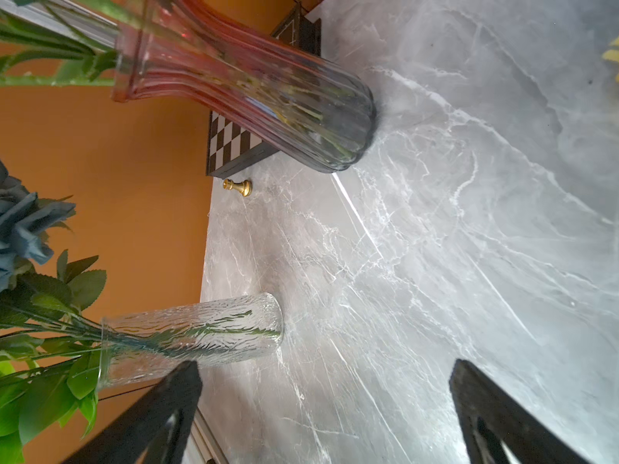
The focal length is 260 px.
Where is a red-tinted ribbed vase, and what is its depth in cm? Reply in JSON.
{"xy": [192, 55], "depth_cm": 18.2}
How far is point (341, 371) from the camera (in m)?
0.287
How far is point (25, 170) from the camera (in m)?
0.462
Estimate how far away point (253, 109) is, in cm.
23.0
